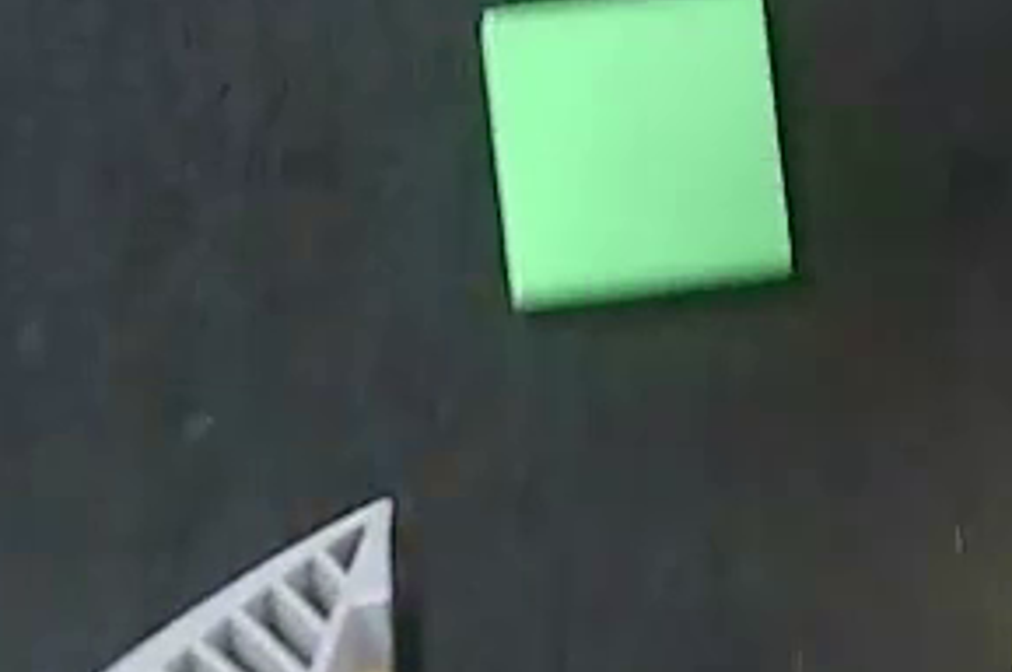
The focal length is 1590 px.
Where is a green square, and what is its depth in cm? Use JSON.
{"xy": [635, 145], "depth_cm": 19.4}
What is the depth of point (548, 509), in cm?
19.8
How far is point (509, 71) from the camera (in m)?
0.196
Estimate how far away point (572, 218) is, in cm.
19.5
